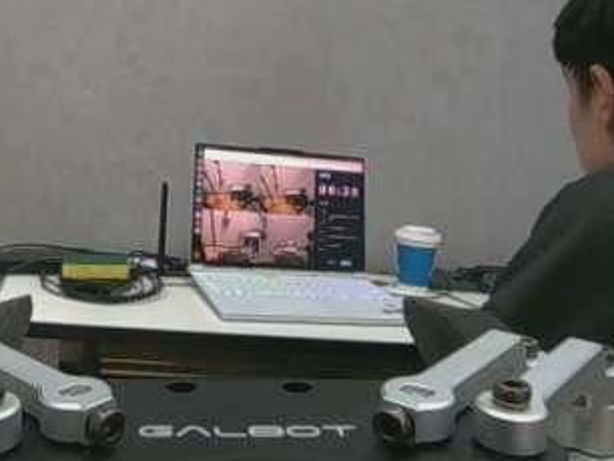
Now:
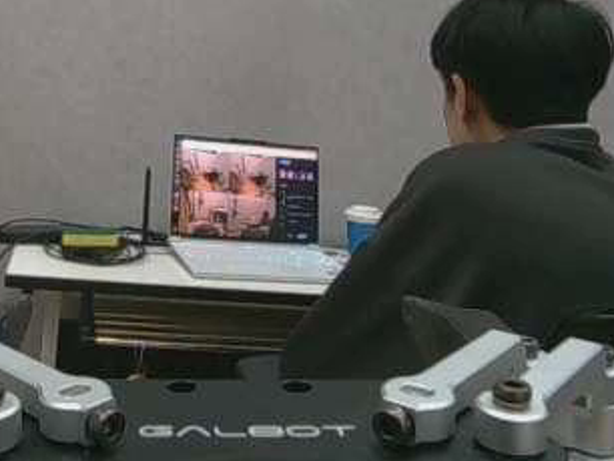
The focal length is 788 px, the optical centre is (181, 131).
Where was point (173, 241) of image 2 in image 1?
[194, 270]
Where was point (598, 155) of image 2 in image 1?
out of view
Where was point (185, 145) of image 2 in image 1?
[208, 155]
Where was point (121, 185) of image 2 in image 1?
[133, 202]
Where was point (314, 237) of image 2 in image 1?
[359, 264]
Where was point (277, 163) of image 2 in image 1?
[316, 176]
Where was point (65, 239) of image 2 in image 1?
[65, 269]
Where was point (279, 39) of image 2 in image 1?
[316, 31]
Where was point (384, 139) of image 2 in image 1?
[436, 147]
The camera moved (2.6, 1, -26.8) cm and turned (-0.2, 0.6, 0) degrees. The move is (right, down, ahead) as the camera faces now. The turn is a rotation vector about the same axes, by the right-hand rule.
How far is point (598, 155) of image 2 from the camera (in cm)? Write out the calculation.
Match in image 1: out of view, so can't triangulate
Depth ≈ 86.8 cm
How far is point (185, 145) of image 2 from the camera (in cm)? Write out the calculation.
Match in image 1: (208, 155)
Lens distortion: small
Without the rotation = (208, 155) rotated by (0.2, -0.6, 0) degrees = (200, 152)
Disparity in x = 200 − 185 = 15 px
Pixels from centre = 200 − 181 = 19 px
Depth = (focal length × move right − pixels from centre × move ahead) ÷ disparity = (788 × 2.6 − 19 × (-26.8)) ÷ 15 = (2048.8 − (-509.2)) ÷ 15 = 2558 ÷ 15 = 170.5 cm
